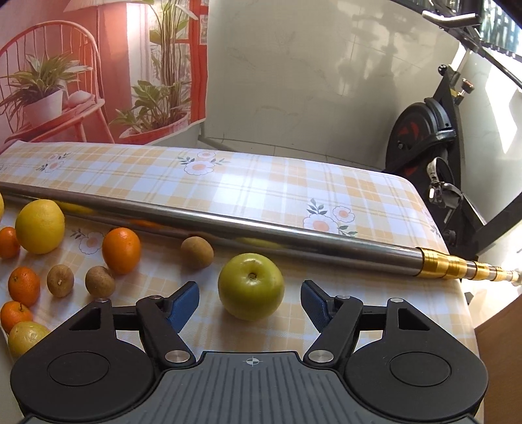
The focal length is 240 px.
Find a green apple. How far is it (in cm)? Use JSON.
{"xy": [250, 285], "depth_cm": 15.4}
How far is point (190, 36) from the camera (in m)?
0.744
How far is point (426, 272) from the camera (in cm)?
19.5
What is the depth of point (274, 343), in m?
0.165
